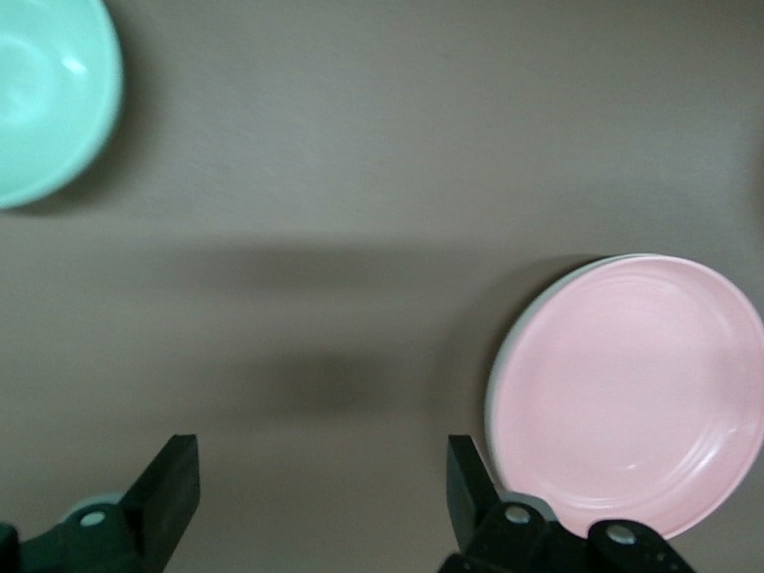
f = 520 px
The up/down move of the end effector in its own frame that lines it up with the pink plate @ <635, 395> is 48 mm down.
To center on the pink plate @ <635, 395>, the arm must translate right.
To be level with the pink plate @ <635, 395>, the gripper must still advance 187 mm.
